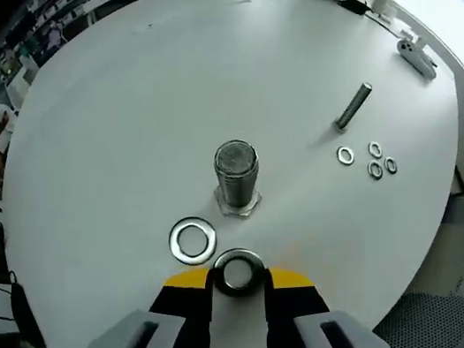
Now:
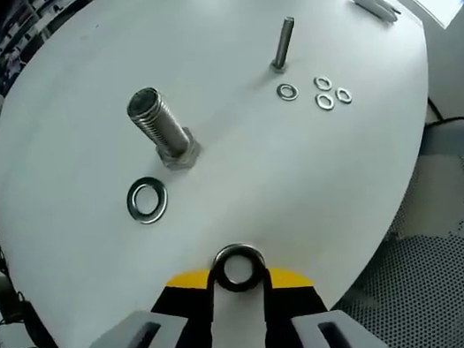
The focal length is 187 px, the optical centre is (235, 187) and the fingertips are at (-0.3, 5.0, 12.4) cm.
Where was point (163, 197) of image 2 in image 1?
[212, 241]
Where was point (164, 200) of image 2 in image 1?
[212, 244]
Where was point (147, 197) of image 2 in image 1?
[194, 238]
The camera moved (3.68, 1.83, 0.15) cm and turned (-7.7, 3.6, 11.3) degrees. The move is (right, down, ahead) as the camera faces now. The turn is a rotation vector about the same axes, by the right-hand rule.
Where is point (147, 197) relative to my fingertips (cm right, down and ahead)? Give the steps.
In image 1: (194, 238)
Lens distortion: too large to triangulate
Estimated depth ≈ 13.8 cm
Right of the camera ≈ -7.1 cm
Down from the camera ≈ 0.8 cm
Offset = (right, down, depth) - fingertips = (-7.1, 0.8, 13.8) - (-0.3, 5.0, 12.4) = (-6.8, -4.2, 1.4) cm
Between the fingers? no
